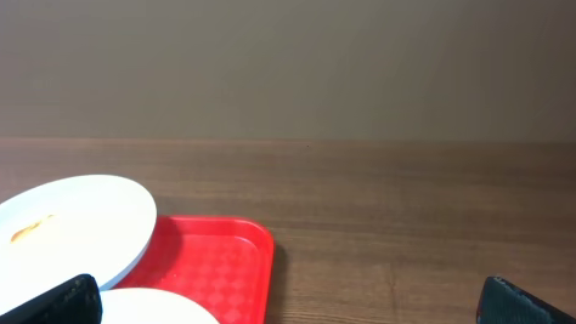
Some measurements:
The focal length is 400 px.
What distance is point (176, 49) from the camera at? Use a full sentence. The picture puts point (176, 49) at a depth of 57.6 cm.
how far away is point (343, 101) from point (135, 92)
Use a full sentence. The estimated distance from point (343, 101) to point (135, 92) is 32.4 cm.
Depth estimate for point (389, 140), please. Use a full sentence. The z-distance from the camera to point (389, 140) is 61.8 cm.
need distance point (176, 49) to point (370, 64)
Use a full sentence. The real-world distance between point (176, 49) and point (370, 64) is approximately 28.4 cm.
